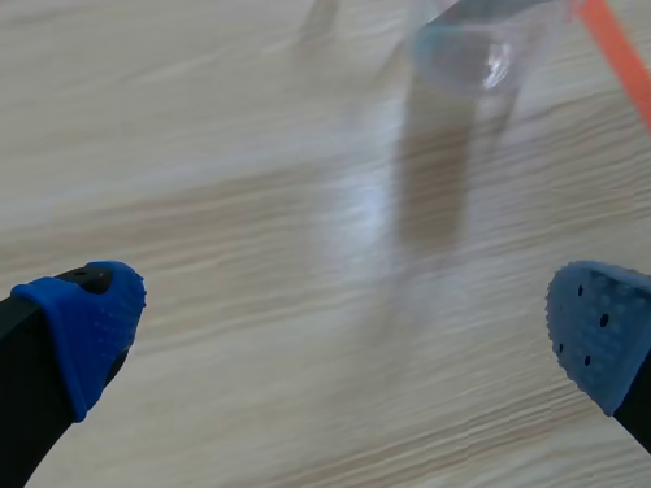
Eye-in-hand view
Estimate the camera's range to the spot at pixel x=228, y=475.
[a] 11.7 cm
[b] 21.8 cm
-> [b] 21.8 cm
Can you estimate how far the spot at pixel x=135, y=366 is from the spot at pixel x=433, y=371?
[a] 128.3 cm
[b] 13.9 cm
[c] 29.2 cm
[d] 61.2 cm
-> [b] 13.9 cm
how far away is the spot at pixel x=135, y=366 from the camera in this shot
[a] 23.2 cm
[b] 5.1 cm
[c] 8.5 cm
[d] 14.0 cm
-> [a] 23.2 cm
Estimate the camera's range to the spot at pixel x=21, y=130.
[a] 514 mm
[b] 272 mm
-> [b] 272 mm
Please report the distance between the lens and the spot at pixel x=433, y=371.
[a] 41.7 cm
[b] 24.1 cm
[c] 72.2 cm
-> [b] 24.1 cm
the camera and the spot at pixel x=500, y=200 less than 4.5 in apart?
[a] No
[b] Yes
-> [a] No
